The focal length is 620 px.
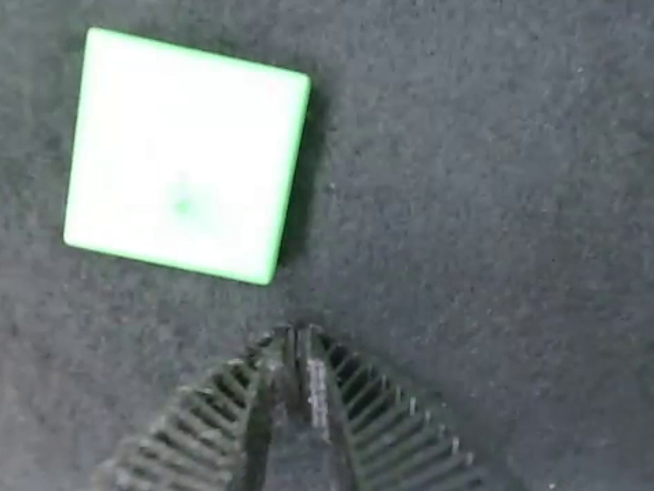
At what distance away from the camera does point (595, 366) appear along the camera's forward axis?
0.395ft

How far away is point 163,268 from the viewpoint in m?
0.119

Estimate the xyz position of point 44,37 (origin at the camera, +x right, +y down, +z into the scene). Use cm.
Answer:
(-4.9, -3.6, 11.2)

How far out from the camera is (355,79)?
0.366ft

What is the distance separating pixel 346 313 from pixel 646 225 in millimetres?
58

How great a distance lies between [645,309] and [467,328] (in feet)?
0.111

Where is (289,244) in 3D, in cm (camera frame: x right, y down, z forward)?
(-0.7, 0.0, 11.7)

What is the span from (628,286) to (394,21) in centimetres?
6.6

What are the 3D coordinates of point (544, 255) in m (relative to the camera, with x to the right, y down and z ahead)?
(0.041, 0.002, 0.117)

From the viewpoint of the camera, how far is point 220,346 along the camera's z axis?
0.122 m

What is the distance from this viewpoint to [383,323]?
0.120 m

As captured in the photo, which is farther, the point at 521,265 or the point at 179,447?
the point at 521,265

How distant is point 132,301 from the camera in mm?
121

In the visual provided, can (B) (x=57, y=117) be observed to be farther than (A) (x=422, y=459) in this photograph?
Yes

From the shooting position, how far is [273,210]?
0.346ft

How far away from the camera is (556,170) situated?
0.373 feet

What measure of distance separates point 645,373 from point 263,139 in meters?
0.086

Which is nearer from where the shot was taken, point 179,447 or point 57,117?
point 179,447

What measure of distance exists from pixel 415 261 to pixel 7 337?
0.080m

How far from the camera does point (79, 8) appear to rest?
0.111 metres
